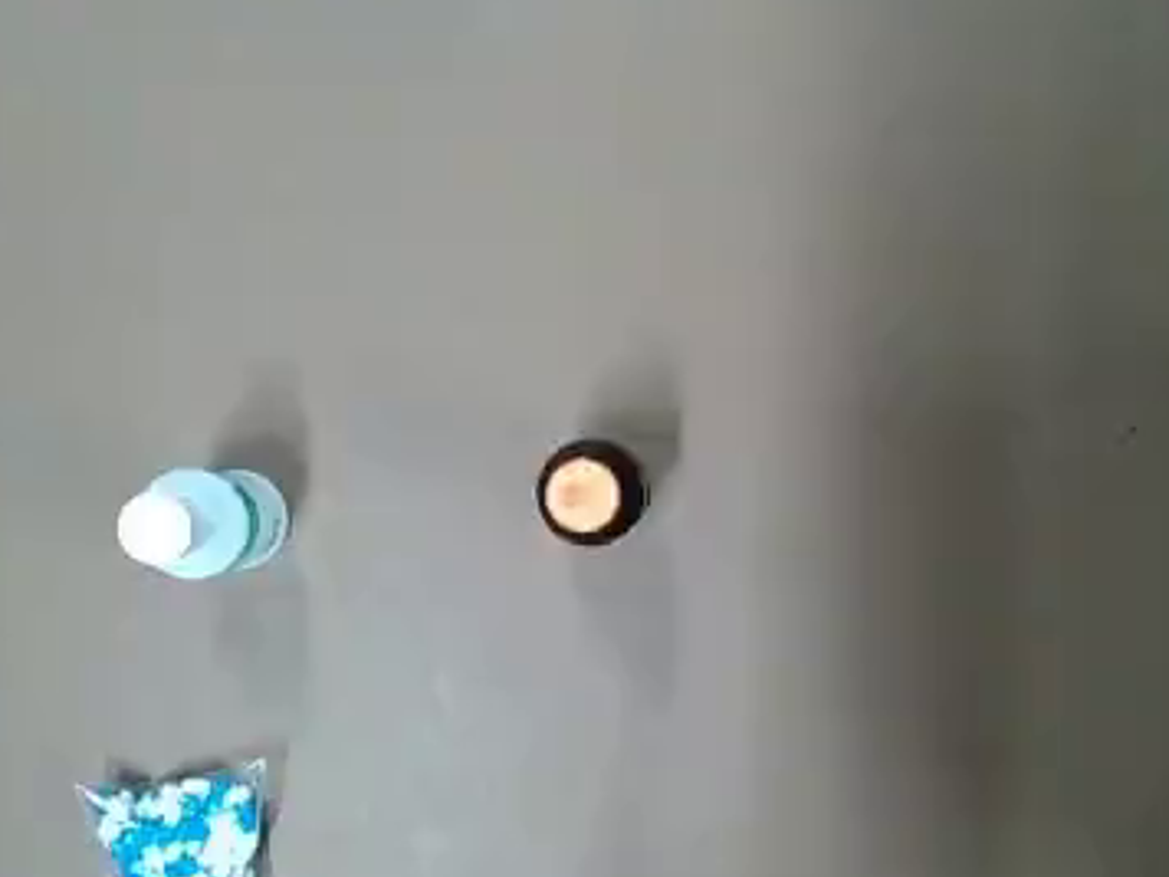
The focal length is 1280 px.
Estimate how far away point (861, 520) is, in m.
0.606
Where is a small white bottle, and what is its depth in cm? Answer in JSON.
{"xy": [195, 523], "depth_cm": 51.0}
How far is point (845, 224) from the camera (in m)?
0.595
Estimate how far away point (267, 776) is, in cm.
60.9
